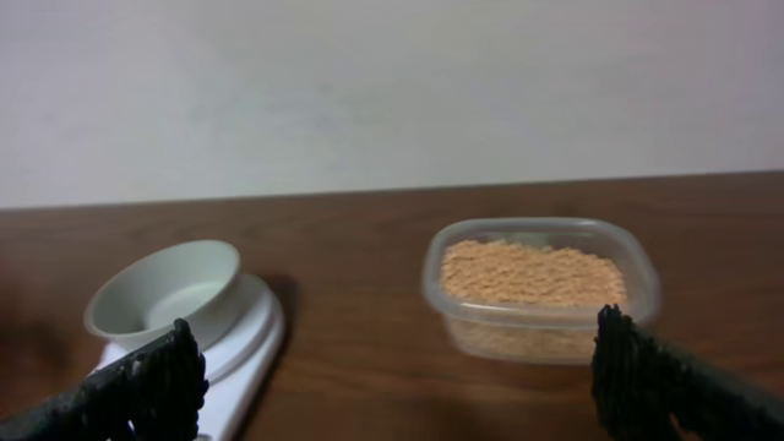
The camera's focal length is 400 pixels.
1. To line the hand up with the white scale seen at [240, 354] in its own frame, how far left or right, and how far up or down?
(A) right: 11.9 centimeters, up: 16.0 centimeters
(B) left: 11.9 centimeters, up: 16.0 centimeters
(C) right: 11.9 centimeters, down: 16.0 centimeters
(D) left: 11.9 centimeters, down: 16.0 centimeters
D
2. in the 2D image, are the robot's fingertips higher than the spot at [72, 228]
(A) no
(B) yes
A
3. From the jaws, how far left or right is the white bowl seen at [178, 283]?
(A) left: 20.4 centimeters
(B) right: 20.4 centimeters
A
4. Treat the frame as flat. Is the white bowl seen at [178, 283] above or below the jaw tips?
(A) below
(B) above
B
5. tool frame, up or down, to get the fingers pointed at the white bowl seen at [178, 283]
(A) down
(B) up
A
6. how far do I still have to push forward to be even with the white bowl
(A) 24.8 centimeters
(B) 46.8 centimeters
A
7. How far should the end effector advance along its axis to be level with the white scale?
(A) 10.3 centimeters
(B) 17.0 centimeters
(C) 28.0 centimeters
B
